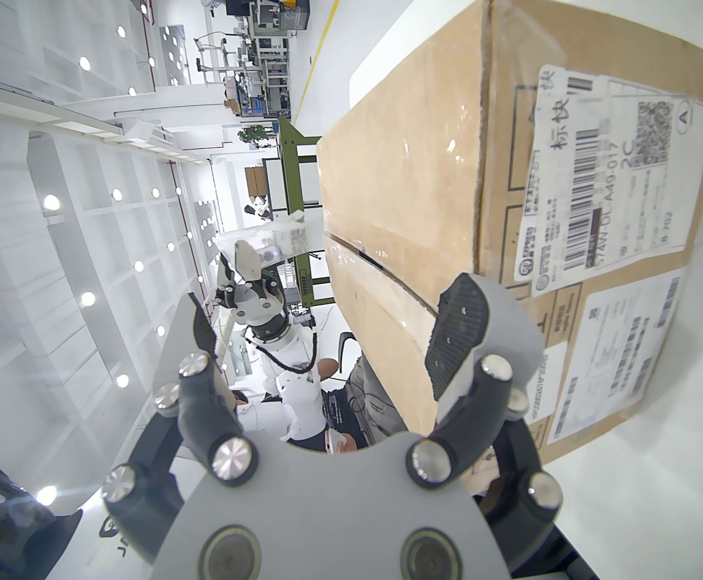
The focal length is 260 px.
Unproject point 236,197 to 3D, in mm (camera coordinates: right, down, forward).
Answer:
(-2575, -1998, 6317)

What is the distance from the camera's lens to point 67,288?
368.2 cm

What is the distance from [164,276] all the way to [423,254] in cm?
692.5

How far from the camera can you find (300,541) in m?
0.044

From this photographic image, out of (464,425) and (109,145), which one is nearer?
(464,425)

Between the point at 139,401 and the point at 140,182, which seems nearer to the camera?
the point at 139,401

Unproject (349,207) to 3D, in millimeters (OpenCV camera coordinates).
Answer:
(7, -68, 249)

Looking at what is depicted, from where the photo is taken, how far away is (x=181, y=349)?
0.289ft

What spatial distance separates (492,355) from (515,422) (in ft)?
0.067

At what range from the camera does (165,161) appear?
6.307 metres

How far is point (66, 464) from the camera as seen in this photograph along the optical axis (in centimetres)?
312.3

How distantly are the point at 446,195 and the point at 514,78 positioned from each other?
0.044 meters

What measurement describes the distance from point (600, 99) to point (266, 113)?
20.408ft

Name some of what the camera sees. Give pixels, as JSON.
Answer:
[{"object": "clear tape", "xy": [280, 236]}]

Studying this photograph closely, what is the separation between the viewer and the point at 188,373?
0.076m

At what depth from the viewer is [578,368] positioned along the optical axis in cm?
12.5

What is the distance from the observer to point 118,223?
463.9 cm

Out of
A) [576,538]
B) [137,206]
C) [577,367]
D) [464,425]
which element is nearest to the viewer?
[464,425]
